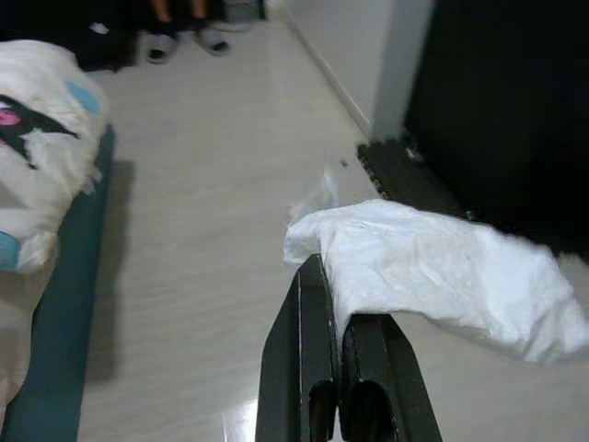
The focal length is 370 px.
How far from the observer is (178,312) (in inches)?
34.58

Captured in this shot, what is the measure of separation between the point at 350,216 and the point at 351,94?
1259 millimetres

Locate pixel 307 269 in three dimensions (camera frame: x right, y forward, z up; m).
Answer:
(0.003, 0.091, -0.012)

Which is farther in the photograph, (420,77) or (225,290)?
(420,77)

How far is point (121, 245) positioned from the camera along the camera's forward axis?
0.99 metres

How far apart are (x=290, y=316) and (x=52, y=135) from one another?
800mm

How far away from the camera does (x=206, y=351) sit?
2.726 feet

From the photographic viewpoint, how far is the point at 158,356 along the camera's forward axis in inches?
32.74

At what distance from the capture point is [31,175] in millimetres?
587

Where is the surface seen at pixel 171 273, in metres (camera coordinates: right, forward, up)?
(-0.312, 0.935, -0.141)

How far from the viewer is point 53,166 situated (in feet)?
2.12

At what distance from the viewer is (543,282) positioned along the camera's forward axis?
10.3 centimetres

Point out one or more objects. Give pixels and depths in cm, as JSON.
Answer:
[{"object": "crumpled white tissue", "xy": [433, 276], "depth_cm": 9.2}]

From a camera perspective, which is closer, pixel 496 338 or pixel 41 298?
pixel 496 338

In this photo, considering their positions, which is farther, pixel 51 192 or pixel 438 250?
pixel 51 192

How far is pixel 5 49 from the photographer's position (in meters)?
0.84

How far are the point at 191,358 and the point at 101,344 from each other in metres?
0.22

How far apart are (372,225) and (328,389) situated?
59mm
